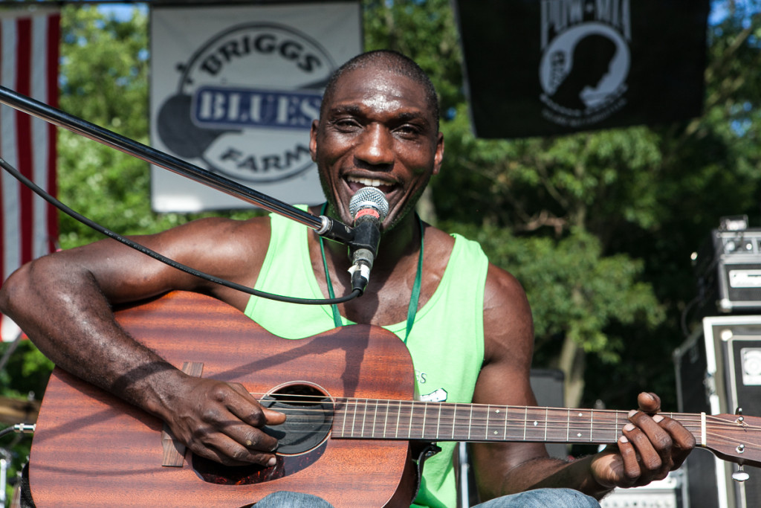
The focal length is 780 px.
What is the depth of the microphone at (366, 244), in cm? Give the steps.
Opposite edges: (364, 187), (364, 291)
Real span across the view ~ 27.0 cm
Span in pixels = 291 - 187 = 104 px
Depth = focal length * real span / span in pixels = 780 * 27.0 / 104 = 202.5 cm
